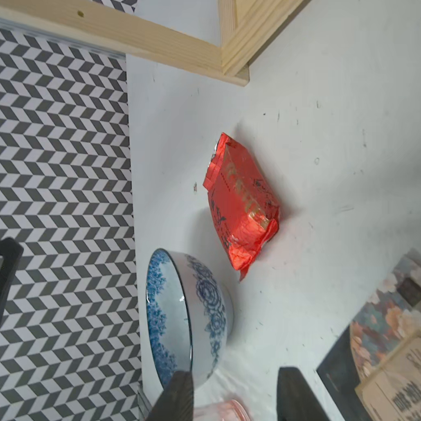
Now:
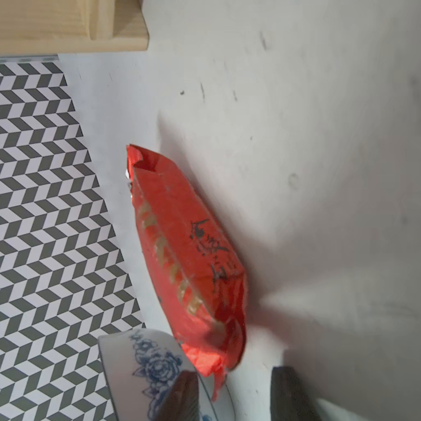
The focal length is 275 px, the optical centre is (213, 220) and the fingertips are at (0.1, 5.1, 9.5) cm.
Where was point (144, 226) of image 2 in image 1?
[230, 173]
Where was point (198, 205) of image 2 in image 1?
[258, 173]
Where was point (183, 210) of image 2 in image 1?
[250, 172]
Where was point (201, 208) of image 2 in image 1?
[259, 174]
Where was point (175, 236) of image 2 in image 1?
[246, 182]
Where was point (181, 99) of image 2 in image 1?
[262, 117]
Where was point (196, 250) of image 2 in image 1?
[257, 190]
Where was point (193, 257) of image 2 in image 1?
[256, 192]
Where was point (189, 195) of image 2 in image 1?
[254, 167]
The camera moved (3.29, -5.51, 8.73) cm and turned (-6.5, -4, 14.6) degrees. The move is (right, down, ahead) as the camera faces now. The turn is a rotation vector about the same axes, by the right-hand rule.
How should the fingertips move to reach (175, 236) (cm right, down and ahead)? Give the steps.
Match in image 1: (246, 182)
Lens distortion: small
With the camera's turn undone = (246, 182) rotated by (6.5, 4, -14.6) degrees = (251, 139)
Parallax in y = 139 − 236 = -97 px
Pixels from centre = 139 − 220 = -81 px
Depth = (focal length × move down − pixels from centre × move ahead) / parallax = (275 × (-5.51) − (-81) × 8.73) / (-97) = (-1515.25 − (-707.13)) / (-97) = -808.12 / (-97) = 8.3 cm
Right of the camera = (x − centre x) × depth / focal length = (175 − 213) × 8.3 / 275 = -1.1 cm
Down from the camera = (y − centre y) × depth / focal length = (236 − 220) × 8.3 / 275 = 0.5 cm
From the fingertips = (right, down, depth) − fingertips = (-1.1, 0.5, 8.3) − (0.1, 5.1, 9.5) = (-1.2, -4.6, -1.2) cm
Between the fingers? no
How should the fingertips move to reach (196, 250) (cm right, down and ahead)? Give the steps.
Match in image 1: (257, 190)
Lens distortion: small
With the camera's turn undone = (257, 190) rotated by (6.5, 4, -14.6) degrees = (265, 145)
Parallax in y = 145 − 250 = -105 px
Pixels from centre = 145 − 220 = -75 px
Depth = (focal length × move down − pixels from centre × move ahead) / parallax = (275 × (-5.51) − (-75) × 8.73) / (-105) = (-1515.25 − (-654.75)) / (-105) = -860.5 / (-105) = 8.2 cm
Right of the camera = (x − centre x) × depth / focal length = (196 − 213) × 8.2 / 275 = -0.5 cm
Down from the camera = (y − centre y) × depth / focal length = (250 − 220) × 8.2 / 275 = 0.9 cm
From the fingertips = (right, down, depth) − fingertips = (-0.5, 0.9, 8.2) − (0.1, 5.1, 9.5) = (-0.6, -4.2, -1.3) cm
Between the fingers? no
